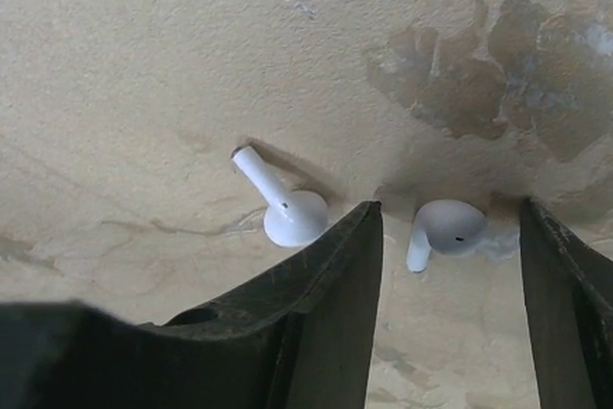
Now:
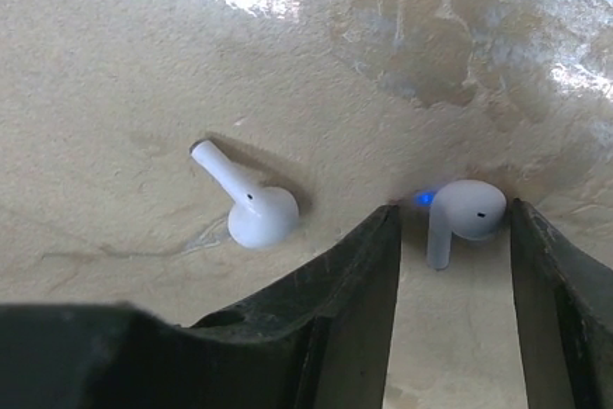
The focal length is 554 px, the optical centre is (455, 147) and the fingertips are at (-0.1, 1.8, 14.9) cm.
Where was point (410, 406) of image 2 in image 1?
[421, 381]
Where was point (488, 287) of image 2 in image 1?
[502, 296]
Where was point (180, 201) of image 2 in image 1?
[222, 192]
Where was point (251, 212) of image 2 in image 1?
[285, 217]
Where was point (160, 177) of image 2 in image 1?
[204, 171]
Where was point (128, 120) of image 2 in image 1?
[176, 120]
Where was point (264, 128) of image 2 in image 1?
[301, 140]
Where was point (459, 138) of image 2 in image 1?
[486, 167]
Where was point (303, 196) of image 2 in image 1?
[334, 201]
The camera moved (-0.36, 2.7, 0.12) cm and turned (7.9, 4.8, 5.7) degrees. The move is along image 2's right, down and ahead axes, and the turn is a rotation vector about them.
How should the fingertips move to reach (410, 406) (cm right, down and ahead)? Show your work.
Same point in image 1: (421, 381)
Lens distortion: small
Without the rotation = (421, 381) rotated by (-7.9, -4.8, -5.7) degrees = (399, 484)
Disparity in y = 484 − 406 = 78 px
Pixels from centre = 484 − 147 = 337 px
Depth = (focal length × move down − pixels from centre × move ahead) / disparity = (554 × 2.7 − 337 × 0.12) / 78 = (1495.8 − 40.44) / 78 = 1455.36 / 78 = 18.7 cm
Right of the camera = (x − centre x) × depth / focal length = (410 − 455) × 18.7 / 554 = -1.5 cm
Down from the camera = (y − centre y) × depth / focal length = (406 − 147) × 18.7 / 554 = 8.7 cm
Offset = (right, down, depth) − fingertips = (-1.5, 8.7, 18.7) − (-0.1, 1.8, 14.9) = (-1.4, 6.9, 3.8) cm
Between the fingers? no
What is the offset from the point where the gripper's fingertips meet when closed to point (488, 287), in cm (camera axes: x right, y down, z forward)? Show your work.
Same point in image 1: (502, 296)
Lens distortion: small
Without the rotation = (502, 296) rotated by (-7.9, -4.8, -5.7) degrees = (476, 377)
Disparity in y = 377 − 287 = 90 px
Pixels from centre = 377 − 147 = 230 px
Depth = (focal length × move down − pixels from centre × move ahead) / disparity = (554 × 2.7 − 230 × 0.12) / 90 = (1495.8 − 27.6) / 90 = 1468.2 / 90 = 16.3 cm
Right of the camera = (x − centre x) × depth / focal length = (488 − 455) × 16.3 / 554 = 1.0 cm
Down from the camera = (y − centre y) × depth / focal length = (287 − 147) × 16.3 / 554 = 4.1 cm
Offset = (right, down, depth) − fingertips = (1.0, 4.1, 16.3) − (-0.1, 1.8, 14.9) = (1.1, 2.3, 1.4) cm
Between the fingers? no
